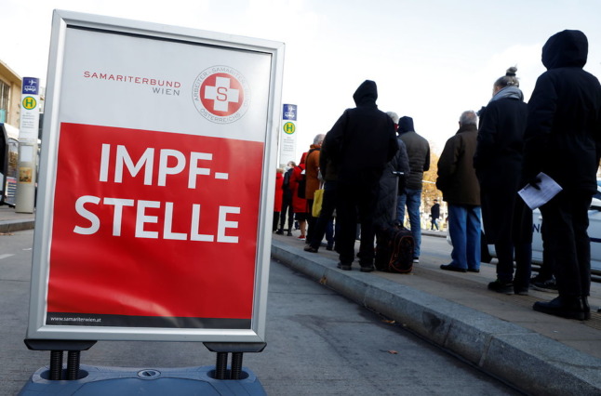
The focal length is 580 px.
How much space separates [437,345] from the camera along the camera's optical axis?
3873 mm

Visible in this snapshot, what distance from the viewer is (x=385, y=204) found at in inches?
274

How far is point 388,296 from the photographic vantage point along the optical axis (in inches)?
189

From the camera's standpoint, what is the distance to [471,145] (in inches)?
279

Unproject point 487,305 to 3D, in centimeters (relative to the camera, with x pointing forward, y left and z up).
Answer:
(446, -145, -83)

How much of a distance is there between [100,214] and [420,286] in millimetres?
3680

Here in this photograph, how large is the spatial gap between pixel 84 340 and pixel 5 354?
125cm

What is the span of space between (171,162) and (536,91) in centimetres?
298

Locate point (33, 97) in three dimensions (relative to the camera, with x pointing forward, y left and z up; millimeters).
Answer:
(16375, 7549, 2859)

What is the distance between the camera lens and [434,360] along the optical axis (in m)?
3.50

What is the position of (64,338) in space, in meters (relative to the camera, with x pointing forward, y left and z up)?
(2.14, 0.87, -0.52)

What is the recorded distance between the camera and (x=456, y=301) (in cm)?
448

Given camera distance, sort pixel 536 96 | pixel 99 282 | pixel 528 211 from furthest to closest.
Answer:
1. pixel 528 211
2. pixel 536 96
3. pixel 99 282

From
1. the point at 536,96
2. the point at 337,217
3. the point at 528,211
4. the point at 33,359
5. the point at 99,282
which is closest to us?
the point at 99,282

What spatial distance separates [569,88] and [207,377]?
328 cm

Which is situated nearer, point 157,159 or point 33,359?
point 157,159

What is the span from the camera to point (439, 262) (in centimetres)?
888

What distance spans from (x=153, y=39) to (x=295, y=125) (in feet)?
52.0

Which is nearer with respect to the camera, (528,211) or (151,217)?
(151,217)

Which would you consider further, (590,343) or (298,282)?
(298,282)

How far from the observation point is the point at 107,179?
2.22 m

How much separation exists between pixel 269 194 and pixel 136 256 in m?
0.58

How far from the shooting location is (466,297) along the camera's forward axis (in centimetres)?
482
